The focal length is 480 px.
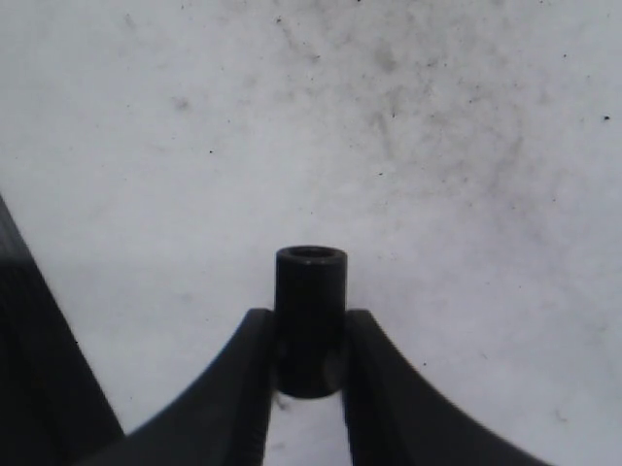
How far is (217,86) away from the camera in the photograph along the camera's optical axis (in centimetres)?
30.1

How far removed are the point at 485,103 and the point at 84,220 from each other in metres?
0.266

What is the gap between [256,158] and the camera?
0.989 ft

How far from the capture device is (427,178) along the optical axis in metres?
0.310

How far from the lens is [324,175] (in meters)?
0.305

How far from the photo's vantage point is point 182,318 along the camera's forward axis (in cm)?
29.6

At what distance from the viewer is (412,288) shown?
12.10 inches

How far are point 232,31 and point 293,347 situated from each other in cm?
24.5

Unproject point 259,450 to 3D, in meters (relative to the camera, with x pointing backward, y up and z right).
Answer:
(-0.096, -0.048, -0.011)

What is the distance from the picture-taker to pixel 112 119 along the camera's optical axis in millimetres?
295

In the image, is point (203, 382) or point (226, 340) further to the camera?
point (226, 340)

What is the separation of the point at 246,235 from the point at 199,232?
0.029 metres

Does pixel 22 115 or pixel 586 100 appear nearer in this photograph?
pixel 22 115

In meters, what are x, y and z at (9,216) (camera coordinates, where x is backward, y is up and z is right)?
(-0.288, -0.002, -0.182)

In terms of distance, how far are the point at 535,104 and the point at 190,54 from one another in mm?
227

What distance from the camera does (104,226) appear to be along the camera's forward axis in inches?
11.56

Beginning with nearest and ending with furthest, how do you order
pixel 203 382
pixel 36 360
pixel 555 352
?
pixel 203 382
pixel 36 360
pixel 555 352

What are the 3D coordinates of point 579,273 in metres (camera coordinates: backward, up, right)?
(-0.317, -0.041, 0.176)

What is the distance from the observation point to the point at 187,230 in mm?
297

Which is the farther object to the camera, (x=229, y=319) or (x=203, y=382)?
(x=229, y=319)

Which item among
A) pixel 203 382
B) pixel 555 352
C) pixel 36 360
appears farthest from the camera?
pixel 555 352

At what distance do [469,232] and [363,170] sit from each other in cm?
8.0

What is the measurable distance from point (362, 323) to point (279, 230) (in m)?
0.199
